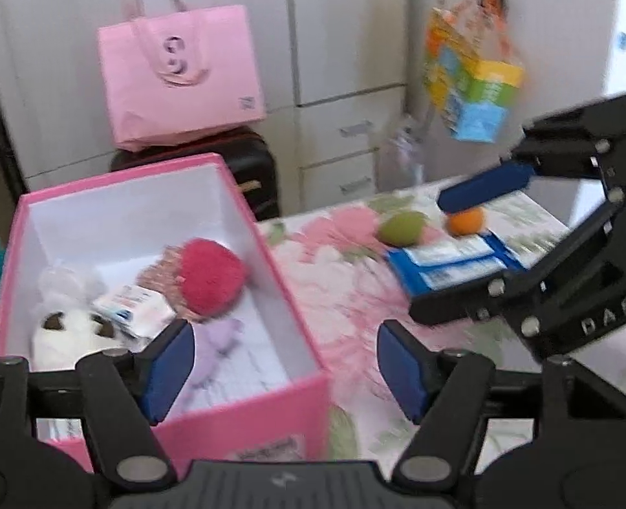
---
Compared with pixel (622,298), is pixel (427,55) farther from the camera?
Yep
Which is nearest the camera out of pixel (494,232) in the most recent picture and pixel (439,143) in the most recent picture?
Pixel (494,232) in the most recent picture
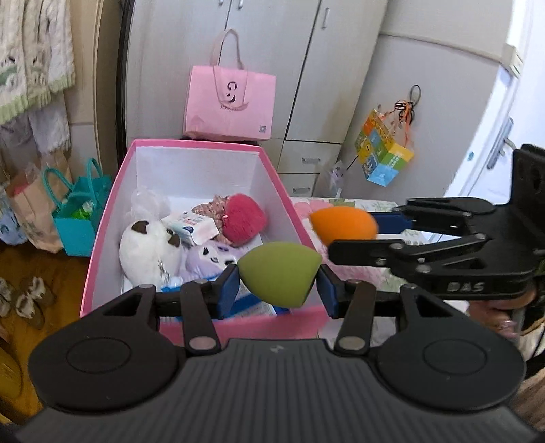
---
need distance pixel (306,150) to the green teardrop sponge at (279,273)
114.6 cm
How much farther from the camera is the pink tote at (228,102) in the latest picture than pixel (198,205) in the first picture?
34.2 cm
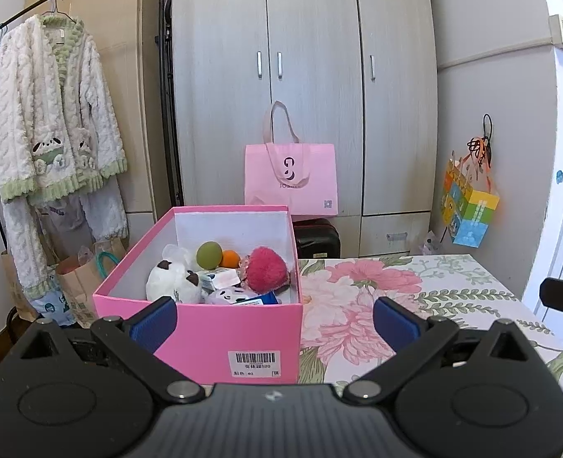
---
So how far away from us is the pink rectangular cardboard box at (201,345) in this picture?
26.8 cm
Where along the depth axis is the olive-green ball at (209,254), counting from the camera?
45.8 cm
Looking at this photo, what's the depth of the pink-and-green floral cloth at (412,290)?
46.0 cm
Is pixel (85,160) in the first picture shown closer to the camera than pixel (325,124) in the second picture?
Yep
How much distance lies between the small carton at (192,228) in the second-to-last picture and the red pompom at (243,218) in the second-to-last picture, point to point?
6.6 cm
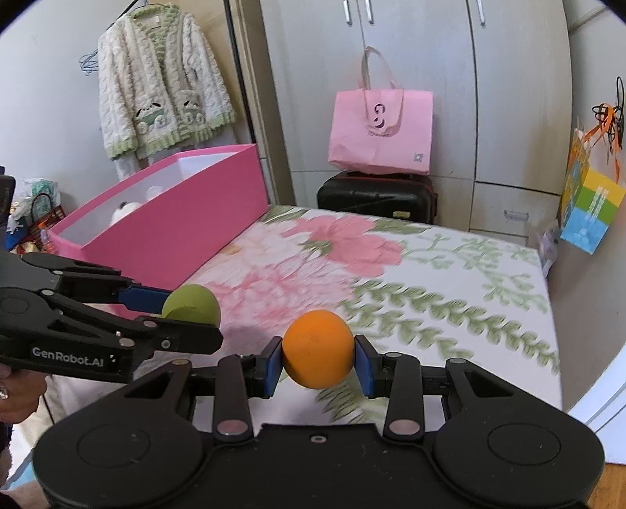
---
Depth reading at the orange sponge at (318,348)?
12.4 cm
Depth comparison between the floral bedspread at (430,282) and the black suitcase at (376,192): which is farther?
The black suitcase
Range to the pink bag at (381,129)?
76.1 cm
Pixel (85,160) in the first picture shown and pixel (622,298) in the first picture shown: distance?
109.3 cm
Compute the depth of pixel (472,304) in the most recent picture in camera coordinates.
24.0 cm
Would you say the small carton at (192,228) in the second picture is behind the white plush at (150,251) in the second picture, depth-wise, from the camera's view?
Yep
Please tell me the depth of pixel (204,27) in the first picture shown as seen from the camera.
88.3 cm
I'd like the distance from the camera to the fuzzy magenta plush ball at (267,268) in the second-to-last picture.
42.2 cm
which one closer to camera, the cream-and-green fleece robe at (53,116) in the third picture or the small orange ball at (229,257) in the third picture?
The small orange ball
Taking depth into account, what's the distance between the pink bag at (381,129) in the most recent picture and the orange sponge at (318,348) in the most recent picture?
81.0 cm
